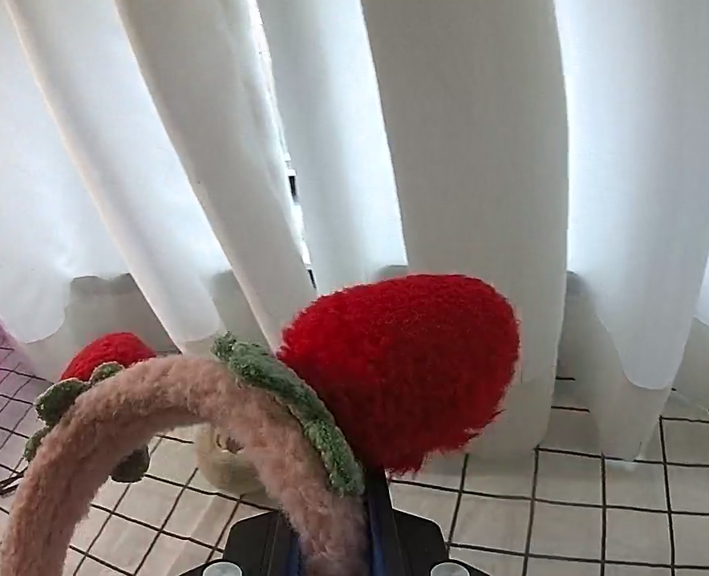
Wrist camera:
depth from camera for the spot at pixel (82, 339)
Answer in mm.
478 mm
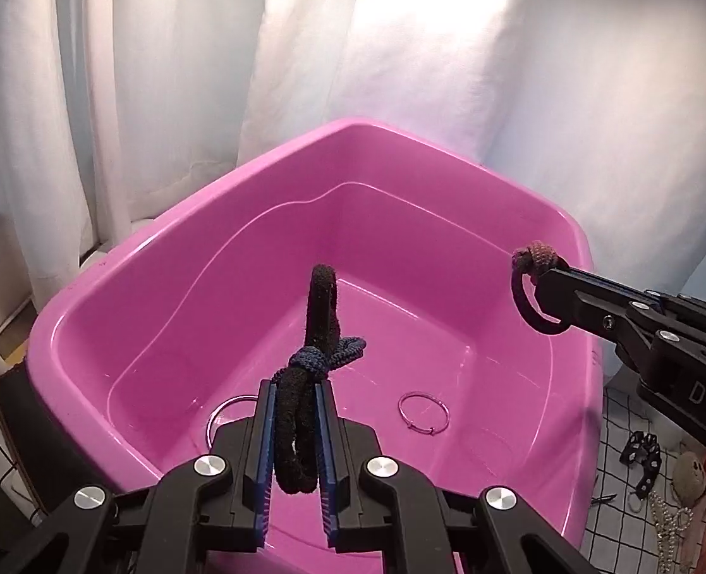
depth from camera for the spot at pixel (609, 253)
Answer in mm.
307 mm
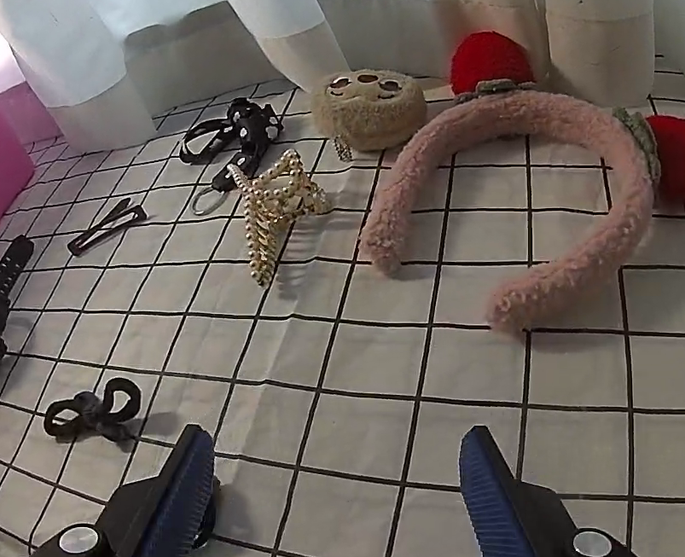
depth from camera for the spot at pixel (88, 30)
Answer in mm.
379 mm
